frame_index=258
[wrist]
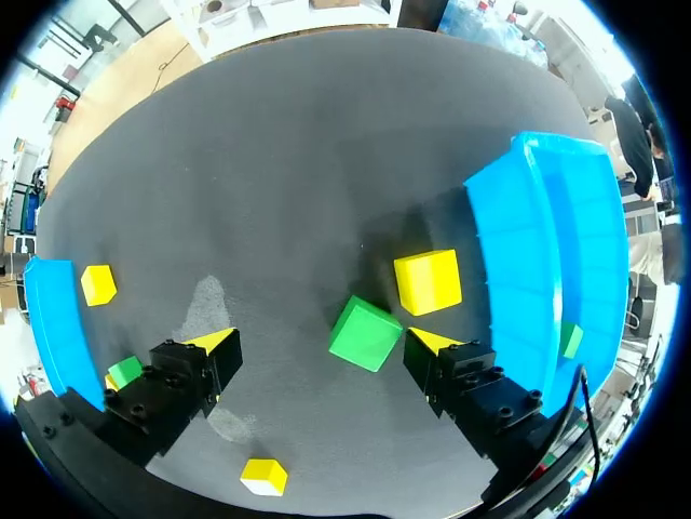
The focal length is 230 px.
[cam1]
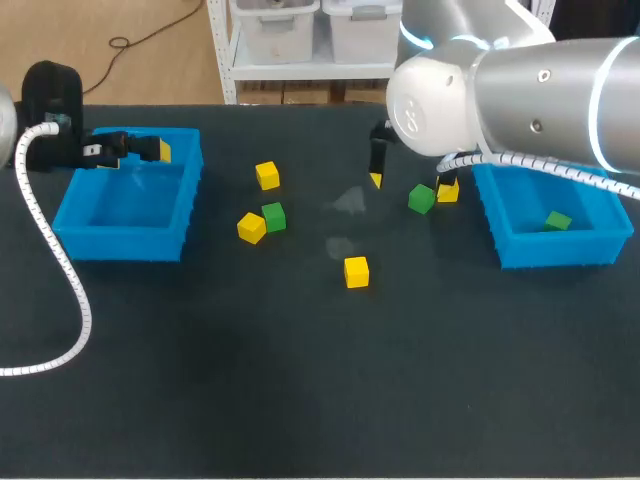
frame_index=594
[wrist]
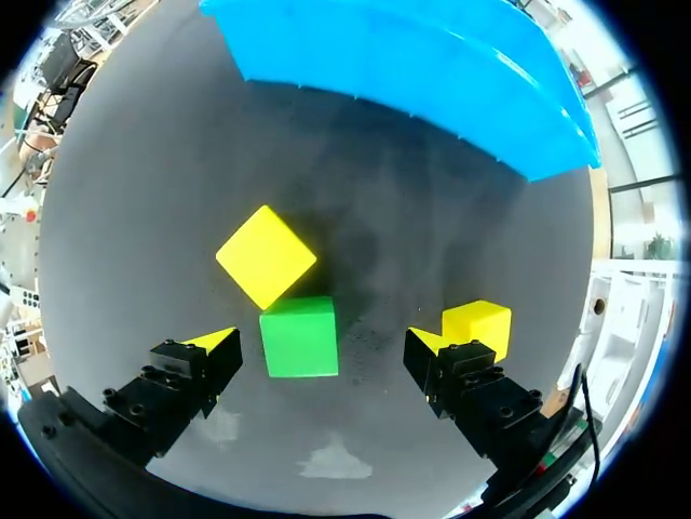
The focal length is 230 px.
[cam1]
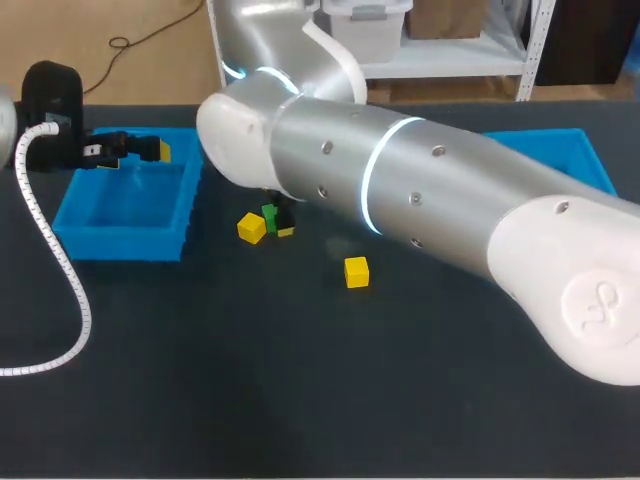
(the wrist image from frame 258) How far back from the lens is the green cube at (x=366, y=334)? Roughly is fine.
roughly 11 cm

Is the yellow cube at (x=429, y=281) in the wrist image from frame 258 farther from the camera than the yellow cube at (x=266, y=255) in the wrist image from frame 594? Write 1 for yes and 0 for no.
1

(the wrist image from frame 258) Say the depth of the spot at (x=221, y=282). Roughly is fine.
roughly 14 cm

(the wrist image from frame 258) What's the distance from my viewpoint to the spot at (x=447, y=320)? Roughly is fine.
roughly 13 cm

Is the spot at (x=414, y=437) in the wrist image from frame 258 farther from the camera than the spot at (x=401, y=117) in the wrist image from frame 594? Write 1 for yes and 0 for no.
1

